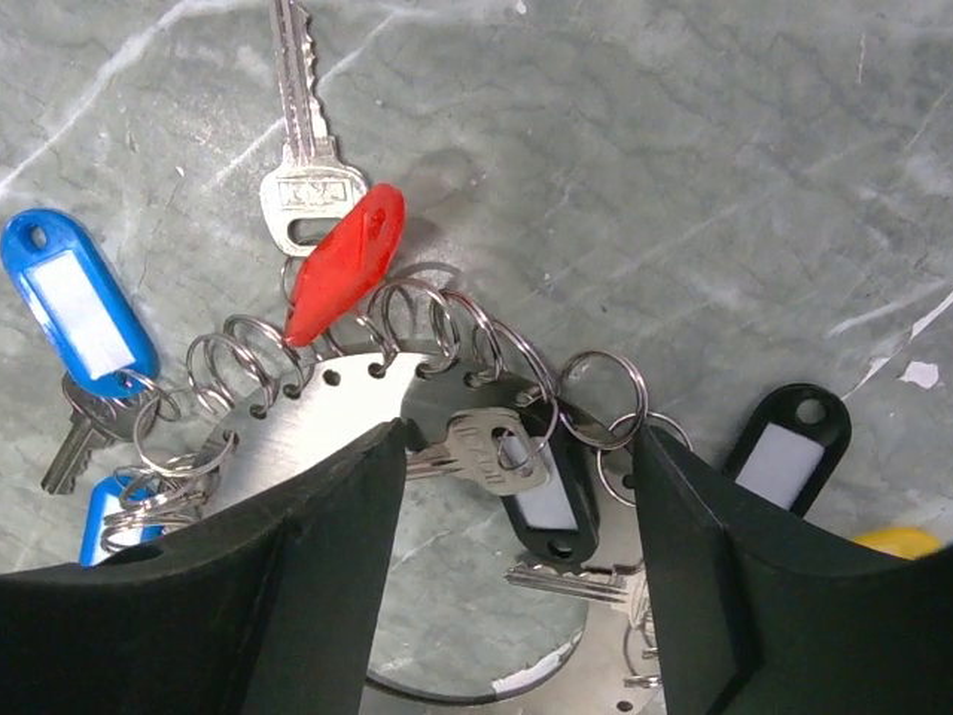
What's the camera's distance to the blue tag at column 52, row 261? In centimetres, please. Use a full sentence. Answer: The blue tag at column 52, row 261 is at a depth of 15.3 centimetres.
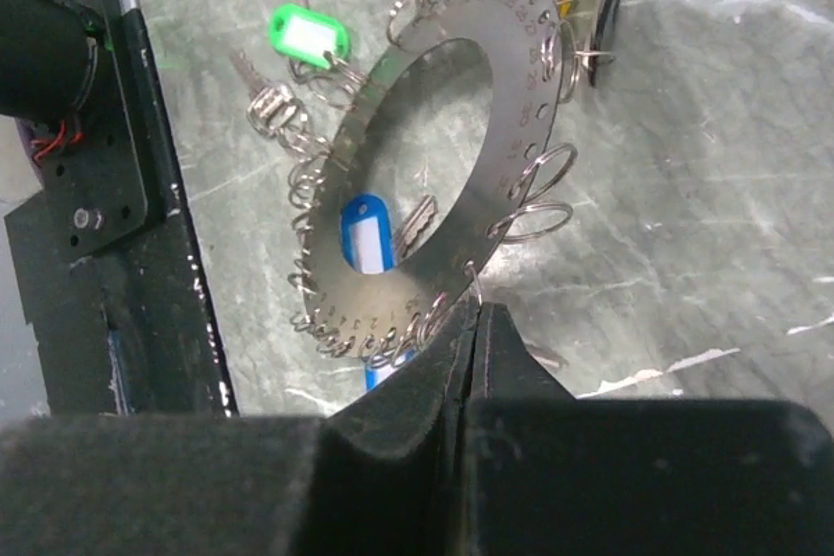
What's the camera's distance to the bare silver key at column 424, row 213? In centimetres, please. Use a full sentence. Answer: The bare silver key at column 424, row 213 is at a depth of 24.8 centimetres.
